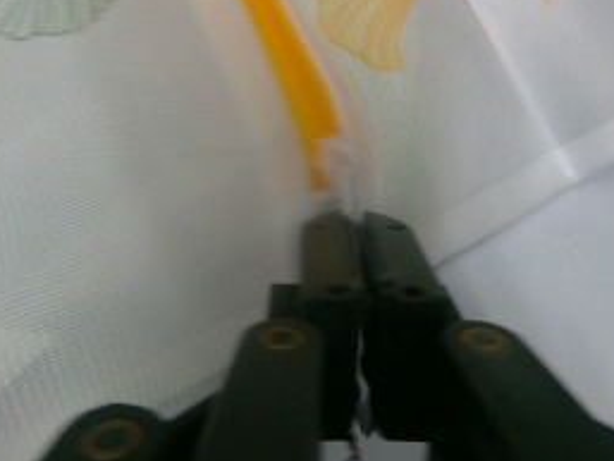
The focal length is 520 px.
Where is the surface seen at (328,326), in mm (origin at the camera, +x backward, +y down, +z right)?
(-77, 14, 3)

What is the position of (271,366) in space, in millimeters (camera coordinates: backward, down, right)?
(-64, 17, -4)

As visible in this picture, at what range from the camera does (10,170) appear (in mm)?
119

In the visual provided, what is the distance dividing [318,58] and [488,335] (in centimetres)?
8.5

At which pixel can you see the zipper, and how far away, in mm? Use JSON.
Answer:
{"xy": [285, 56], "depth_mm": 130}

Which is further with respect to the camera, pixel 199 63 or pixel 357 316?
pixel 199 63

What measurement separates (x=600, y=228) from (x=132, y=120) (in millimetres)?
131

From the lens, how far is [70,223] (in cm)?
12.1

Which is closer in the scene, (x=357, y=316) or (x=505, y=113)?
(x=357, y=316)

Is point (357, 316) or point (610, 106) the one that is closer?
point (357, 316)

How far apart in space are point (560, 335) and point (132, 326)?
10.9cm

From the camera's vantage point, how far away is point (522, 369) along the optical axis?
2.49 inches

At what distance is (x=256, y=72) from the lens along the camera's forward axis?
0.428 feet

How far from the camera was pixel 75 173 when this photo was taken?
0.122 metres

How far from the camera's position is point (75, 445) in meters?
0.053

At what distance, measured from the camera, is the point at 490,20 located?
0.485ft

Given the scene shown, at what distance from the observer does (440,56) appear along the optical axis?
0.143m

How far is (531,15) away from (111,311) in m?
0.139
